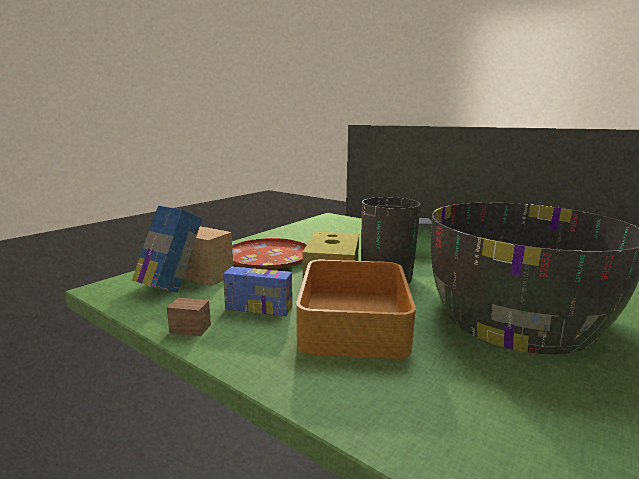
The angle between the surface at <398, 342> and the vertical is 0 degrees.
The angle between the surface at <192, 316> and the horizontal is 90 degrees.
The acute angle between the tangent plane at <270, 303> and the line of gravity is 0 degrees.
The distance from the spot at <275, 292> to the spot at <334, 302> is 97 mm.
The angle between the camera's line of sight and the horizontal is 17 degrees.
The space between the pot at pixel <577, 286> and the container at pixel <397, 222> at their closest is 44 mm.
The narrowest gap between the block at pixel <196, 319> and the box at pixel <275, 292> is 47 mm.
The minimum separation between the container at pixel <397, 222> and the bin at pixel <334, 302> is 35 mm.
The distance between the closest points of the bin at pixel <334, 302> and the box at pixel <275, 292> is 20 mm.
